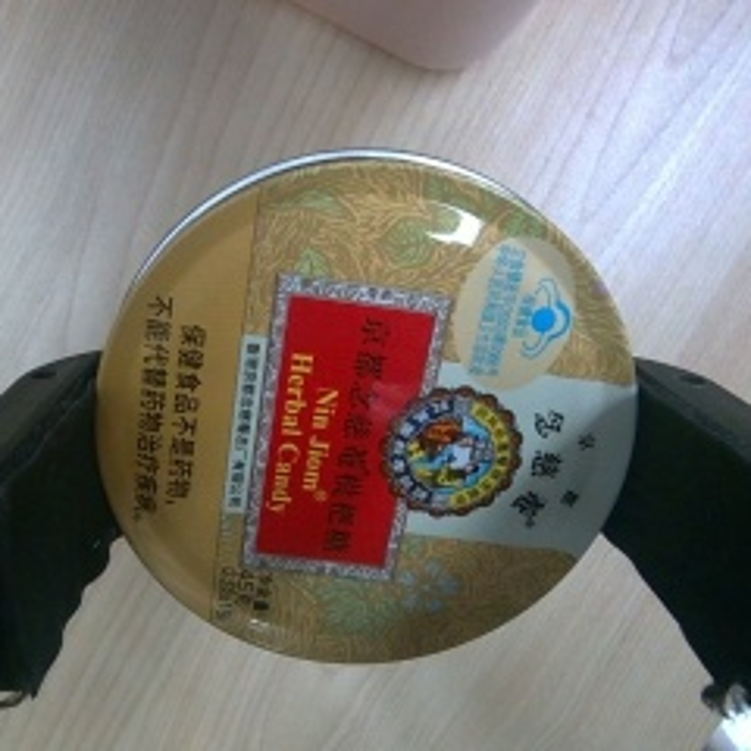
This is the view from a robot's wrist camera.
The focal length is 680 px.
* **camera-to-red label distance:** 8.2cm.
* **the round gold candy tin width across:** 6.9cm.
